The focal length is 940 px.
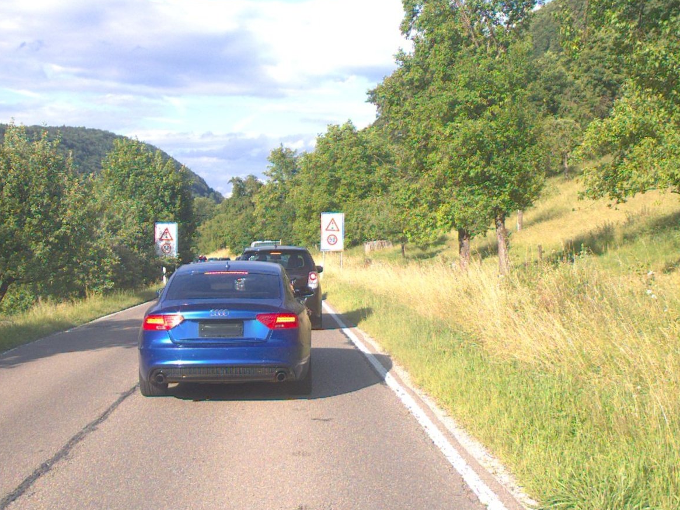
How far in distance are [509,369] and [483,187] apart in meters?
15.9

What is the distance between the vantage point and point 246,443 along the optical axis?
24.9 feet

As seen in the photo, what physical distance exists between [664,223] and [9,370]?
73.1 ft

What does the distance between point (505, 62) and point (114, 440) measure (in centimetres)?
1997

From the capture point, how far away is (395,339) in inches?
605

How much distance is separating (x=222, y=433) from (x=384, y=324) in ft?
33.7

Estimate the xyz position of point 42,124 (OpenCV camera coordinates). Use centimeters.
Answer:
(-926, -388, 2908)

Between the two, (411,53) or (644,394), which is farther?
(411,53)

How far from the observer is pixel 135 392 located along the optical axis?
10.4m

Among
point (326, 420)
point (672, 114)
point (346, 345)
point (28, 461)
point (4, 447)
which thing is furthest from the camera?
point (346, 345)

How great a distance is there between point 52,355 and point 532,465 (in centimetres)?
978

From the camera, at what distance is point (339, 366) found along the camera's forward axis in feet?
41.5

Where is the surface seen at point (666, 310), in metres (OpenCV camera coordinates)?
(3.32, 0.54, 9.71)

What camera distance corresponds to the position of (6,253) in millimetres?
29300

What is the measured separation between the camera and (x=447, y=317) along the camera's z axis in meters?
16.9

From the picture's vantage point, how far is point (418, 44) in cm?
2936

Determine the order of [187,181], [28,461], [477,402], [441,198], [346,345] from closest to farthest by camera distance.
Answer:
[28,461] → [477,402] → [346,345] → [441,198] → [187,181]

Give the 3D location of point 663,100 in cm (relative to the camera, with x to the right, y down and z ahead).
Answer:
(445, -203, 1308)

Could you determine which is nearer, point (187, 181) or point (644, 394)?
point (644, 394)

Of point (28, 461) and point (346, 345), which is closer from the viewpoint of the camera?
point (28, 461)

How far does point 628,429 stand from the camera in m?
6.79

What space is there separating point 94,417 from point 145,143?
53958 mm

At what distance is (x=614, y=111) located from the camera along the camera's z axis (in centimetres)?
2680
